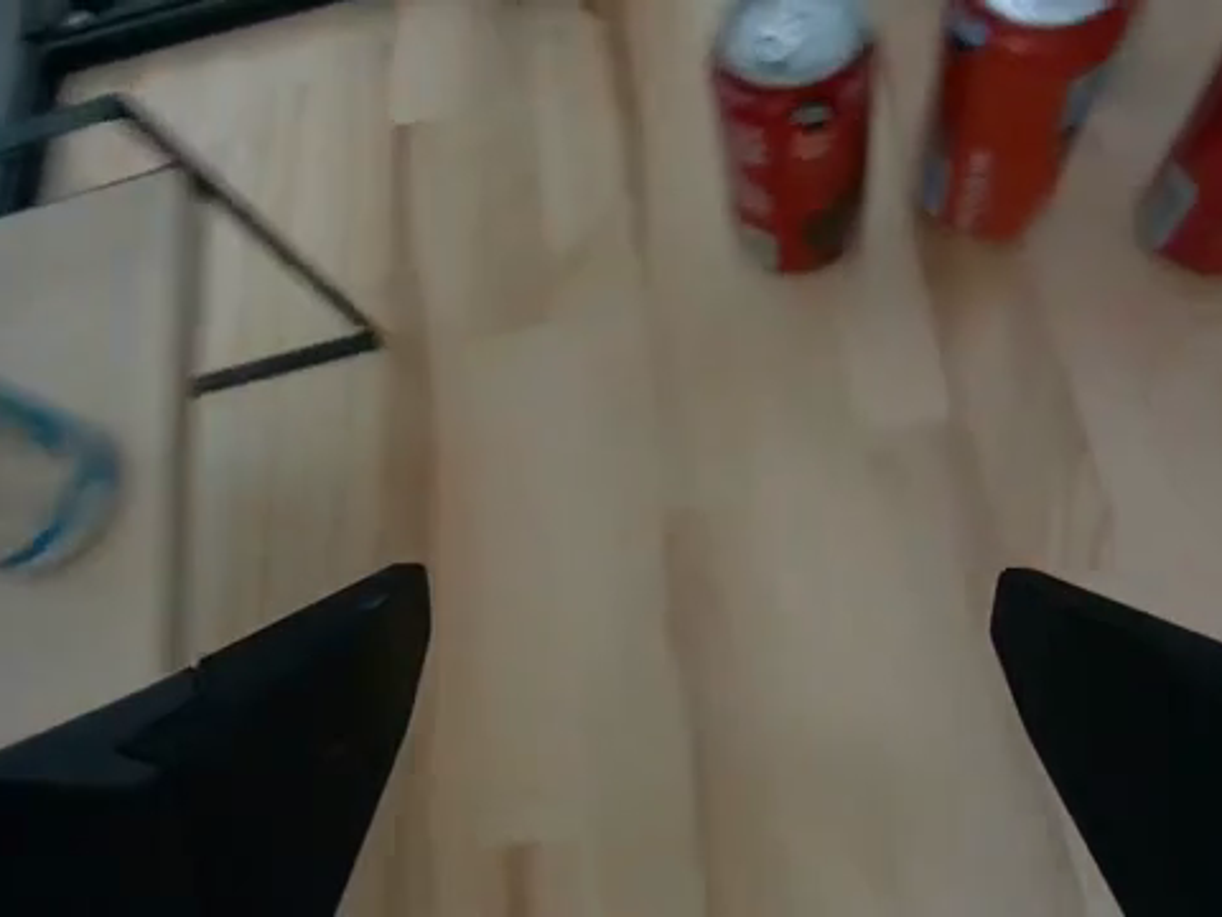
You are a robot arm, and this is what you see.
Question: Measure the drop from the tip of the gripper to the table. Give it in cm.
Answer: 24.6 cm.

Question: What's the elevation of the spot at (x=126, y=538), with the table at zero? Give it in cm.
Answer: 14.6 cm.

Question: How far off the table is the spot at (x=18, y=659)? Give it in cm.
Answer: 14.7 cm.

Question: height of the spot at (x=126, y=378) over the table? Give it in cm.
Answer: 14.7 cm.

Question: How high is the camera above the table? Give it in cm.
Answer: 35.6 cm.

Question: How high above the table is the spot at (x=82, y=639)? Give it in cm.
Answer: 14.6 cm.

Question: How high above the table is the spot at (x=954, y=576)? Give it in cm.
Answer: 0.0 cm.

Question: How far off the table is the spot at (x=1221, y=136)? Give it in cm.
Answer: 7.5 cm.

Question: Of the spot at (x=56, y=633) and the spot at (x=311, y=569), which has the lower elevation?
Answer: The spot at (x=311, y=569).

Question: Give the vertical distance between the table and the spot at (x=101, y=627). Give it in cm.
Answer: 14.6 cm.

